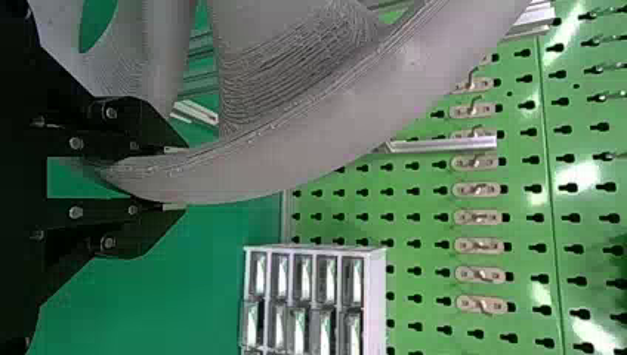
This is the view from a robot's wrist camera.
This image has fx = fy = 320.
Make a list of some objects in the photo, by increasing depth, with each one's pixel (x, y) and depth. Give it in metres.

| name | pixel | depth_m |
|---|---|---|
| green metal pegboard | [587, 184] | 0.496 |
| metal pegboard hook | [607, 95] | 0.496 |
| metal pegboard hook | [604, 67] | 0.502 |
| metal pegboard hook | [599, 39] | 0.507 |
| white drawer organizer | [300, 299] | 0.509 |
| metal bar | [482, 142] | 0.554 |
| green metal pegboard | [404, 204] | 0.608 |

